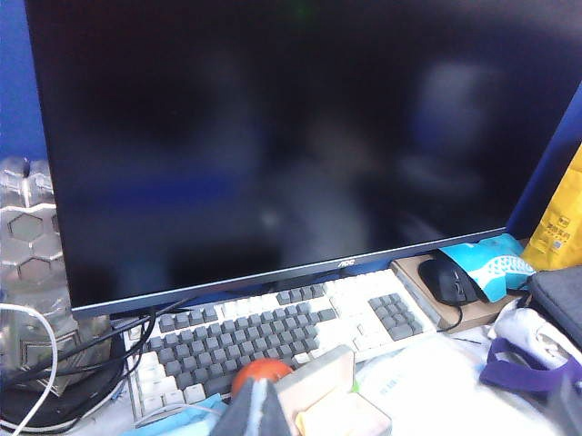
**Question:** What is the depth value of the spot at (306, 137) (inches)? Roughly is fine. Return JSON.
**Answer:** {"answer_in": 15}

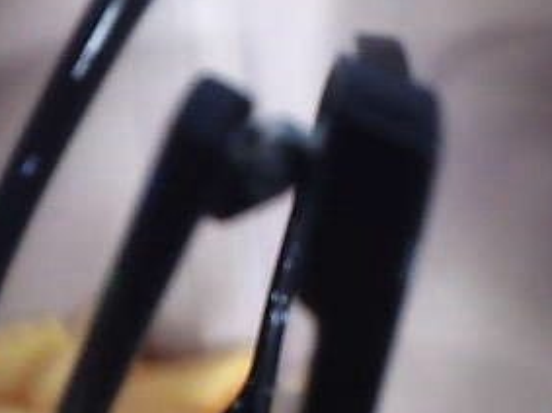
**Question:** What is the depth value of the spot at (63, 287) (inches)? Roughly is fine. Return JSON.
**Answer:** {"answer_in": 5}

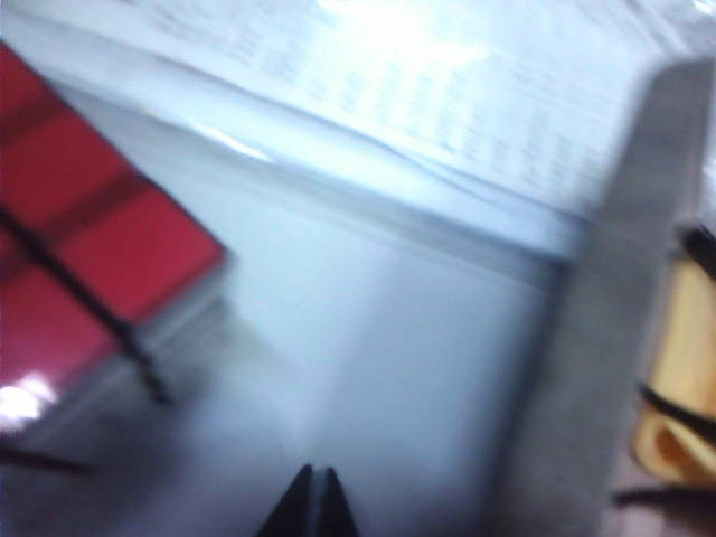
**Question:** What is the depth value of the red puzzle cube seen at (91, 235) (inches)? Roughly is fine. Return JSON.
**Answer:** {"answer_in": 3}

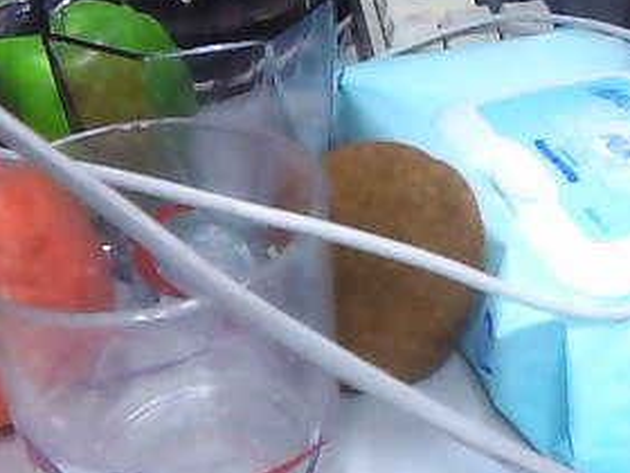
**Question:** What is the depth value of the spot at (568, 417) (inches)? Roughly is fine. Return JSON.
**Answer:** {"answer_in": 10}

